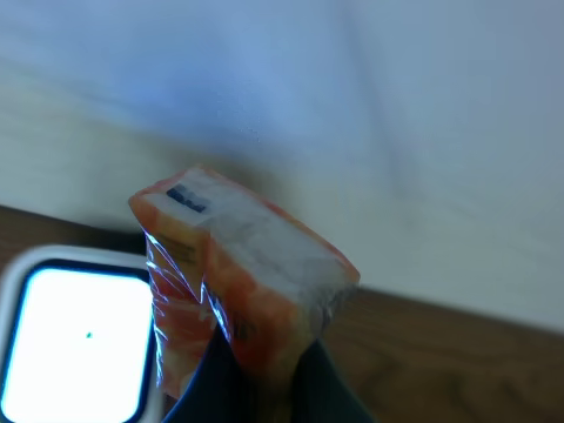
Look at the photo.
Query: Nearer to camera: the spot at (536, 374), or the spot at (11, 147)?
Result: The spot at (11, 147).
